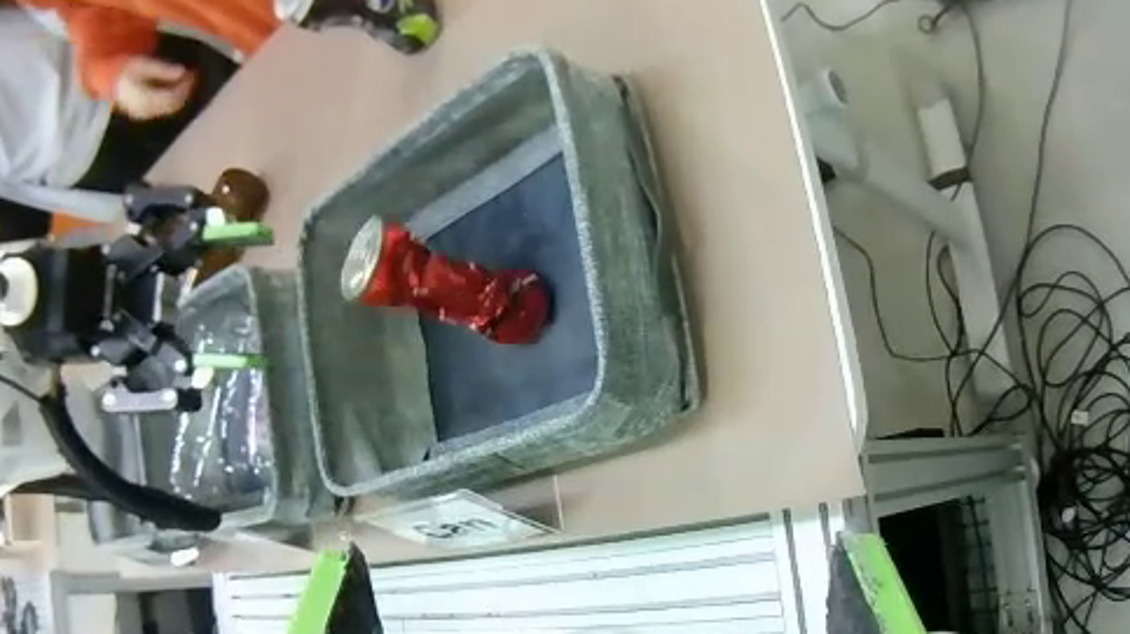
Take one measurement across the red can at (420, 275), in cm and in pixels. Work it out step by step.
True span ≈ 13.8 cm
Opposite edges: (346, 254), (551, 312)
Span in pixels = sqrt((551 - 346)^2 + (312 - 254)^2) = 213 px
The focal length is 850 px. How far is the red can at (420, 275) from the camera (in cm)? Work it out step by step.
Distance from the camera = focal length * true span / span in pixels = 850 * 13.8 / 213 = 55.1 cm
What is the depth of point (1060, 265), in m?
1.197
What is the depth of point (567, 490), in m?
0.542
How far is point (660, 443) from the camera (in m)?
0.495
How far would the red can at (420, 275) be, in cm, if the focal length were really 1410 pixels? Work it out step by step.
Distance from the camera = focal length * true span / span in pixels = 1410 * 13.8 / 213 = 91.4 cm
